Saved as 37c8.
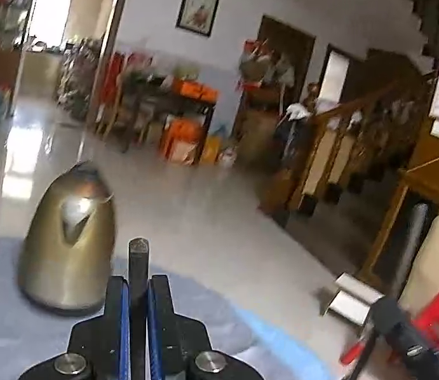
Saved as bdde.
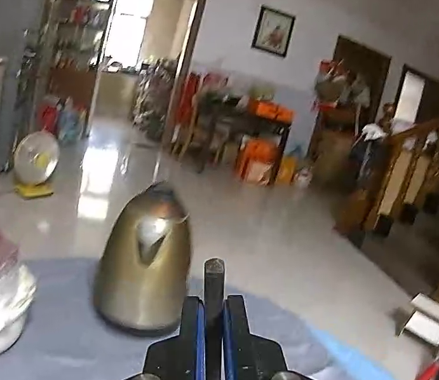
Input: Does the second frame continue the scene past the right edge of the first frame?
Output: no
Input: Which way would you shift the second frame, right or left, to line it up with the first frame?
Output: left
